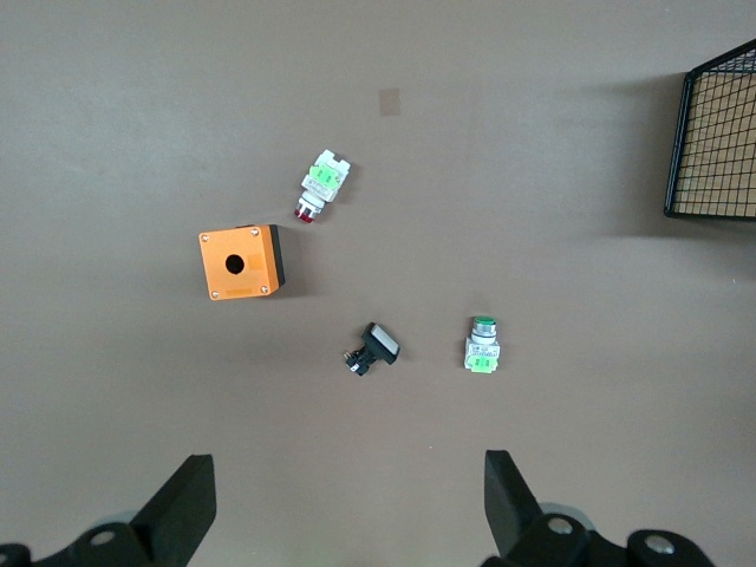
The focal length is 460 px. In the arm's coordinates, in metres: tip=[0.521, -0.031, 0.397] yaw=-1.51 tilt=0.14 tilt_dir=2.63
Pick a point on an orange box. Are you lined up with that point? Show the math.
Orange box: pixel (242, 262)
Where the gripper would land: (398, 271)
Offset right in the picture ≈ -0.171 m
Offset up in the picture ≈ 0.021 m
Picture right, in the arm's axes = (cos(yaw), sin(yaw)) = (cos(-1.51), sin(-1.51)) = (0.061, -0.998)
Picture up, in the arm's axes = (-sin(yaw), cos(yaw)) = (0.998, 0.061)
Move = offset right * picture right + offset up * picture up = -0.171 * (0.061, -0.998) + 0.021 * (0.998, 0.061) = (0.011, 0.172) m
Goal = tip + move = (0.521, -0.031) + (0.011, 0.172) = (0.532, 0.141) m
Length of the move = sqrt(0.011^2 + 0.172^2) = 0.172 m
Lined up (within 0.02 m)? 0.172 >= 0.02, so no
